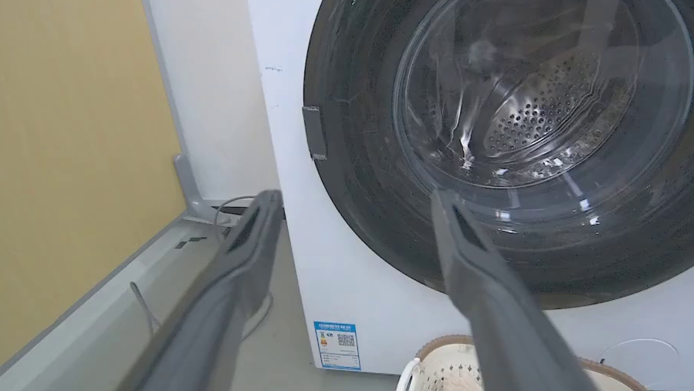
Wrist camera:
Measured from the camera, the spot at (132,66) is 919 millimeters away.
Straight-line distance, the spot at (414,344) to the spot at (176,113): 896 millimeters.
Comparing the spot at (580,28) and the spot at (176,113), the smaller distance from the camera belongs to the spot at (580,28).
